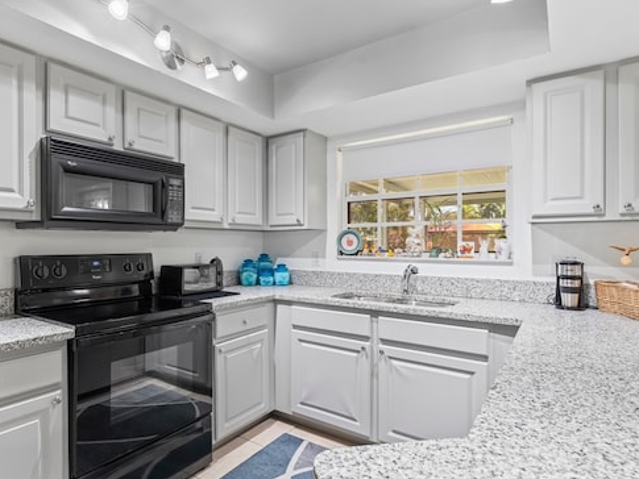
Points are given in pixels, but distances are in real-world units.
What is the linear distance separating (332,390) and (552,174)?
1.72 meters

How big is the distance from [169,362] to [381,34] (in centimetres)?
217

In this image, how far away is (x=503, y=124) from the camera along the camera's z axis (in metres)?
2.72

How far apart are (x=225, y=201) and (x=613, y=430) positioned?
2.43 metres

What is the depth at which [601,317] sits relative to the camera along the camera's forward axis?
2031 mm

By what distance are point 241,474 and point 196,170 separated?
1826 millimetres

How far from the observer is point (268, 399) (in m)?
2.68

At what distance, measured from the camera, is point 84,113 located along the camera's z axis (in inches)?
75.7

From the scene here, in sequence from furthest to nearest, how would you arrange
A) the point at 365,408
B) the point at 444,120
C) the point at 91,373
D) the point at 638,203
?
the point at 444,120 → the point at 365,408 → the point at 638,203 → the point at 91,373

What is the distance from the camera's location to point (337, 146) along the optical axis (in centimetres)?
334

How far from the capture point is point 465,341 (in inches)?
83.9

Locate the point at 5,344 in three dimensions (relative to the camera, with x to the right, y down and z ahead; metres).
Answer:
(-1.11, 0.37, 1.31)

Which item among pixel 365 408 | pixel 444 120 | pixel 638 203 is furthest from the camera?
pixel 444 120

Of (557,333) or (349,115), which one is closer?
(557,333)

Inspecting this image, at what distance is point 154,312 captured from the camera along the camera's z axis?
1.87 meters

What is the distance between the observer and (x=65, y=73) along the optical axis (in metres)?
1.84

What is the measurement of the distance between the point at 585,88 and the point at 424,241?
1.29 meters

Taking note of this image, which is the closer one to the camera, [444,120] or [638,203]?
[638,203]

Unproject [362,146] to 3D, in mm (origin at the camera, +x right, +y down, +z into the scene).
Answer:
(328, -731, 3253)

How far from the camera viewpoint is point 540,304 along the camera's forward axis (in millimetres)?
2427

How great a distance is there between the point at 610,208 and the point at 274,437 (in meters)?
2.25

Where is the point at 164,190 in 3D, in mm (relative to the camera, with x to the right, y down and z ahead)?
(-904, -285, 2258)
